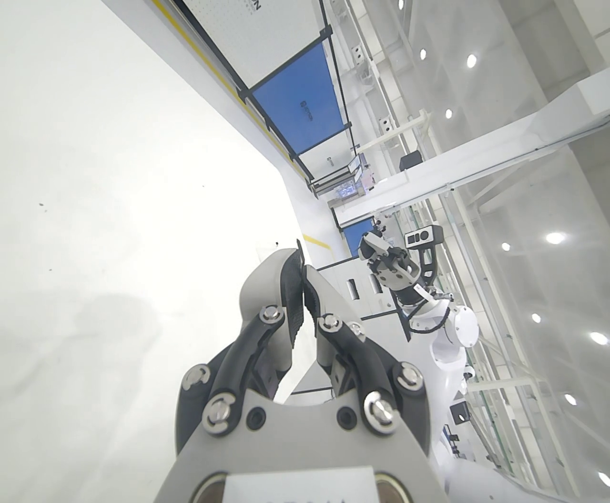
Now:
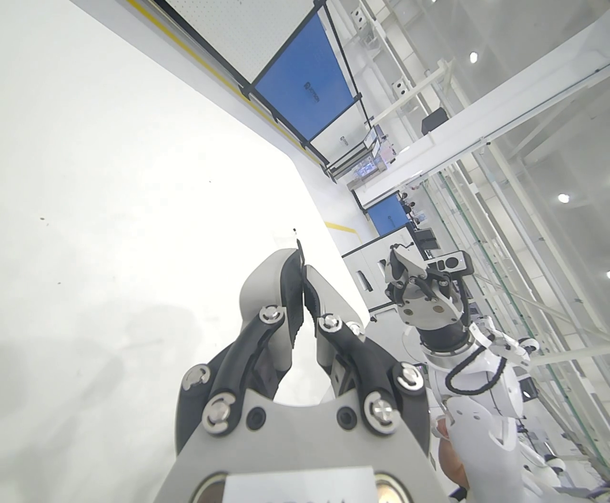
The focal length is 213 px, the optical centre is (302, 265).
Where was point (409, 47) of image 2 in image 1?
[398, 91]
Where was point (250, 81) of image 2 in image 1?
[249, 86]
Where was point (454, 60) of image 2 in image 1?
[433, 112]
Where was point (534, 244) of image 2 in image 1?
[480, 282]
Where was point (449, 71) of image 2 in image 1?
[428, 121]
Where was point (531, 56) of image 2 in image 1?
[498, 121]
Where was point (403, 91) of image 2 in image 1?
[388, 128]
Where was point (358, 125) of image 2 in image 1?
[344, 150]
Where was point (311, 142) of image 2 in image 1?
[300, 156]
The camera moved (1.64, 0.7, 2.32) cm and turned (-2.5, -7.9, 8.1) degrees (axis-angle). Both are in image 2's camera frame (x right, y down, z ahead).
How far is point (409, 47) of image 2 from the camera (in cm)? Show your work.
Match in image 1: (398, 91)
Lens distortion: small
With the camera's turn undone = (398, 91) rotated by (2.5, 7.9, -8.1) degrees = (411, 46)
Disparity in x = 411 - 409 = 2 px, too small to triangulate
Depth: about 435.5 cm
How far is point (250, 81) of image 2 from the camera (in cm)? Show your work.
Match in image 1: (249, 86)
Lens distortion: small
With the camera's turn undone = (249, 86) rotated by (2.5, 7.9, -8.1) degrees = (253, 83)
Disparity in x = 253 - 250 = 3 px, too small to triangulate
Depth: about 210.0 cm
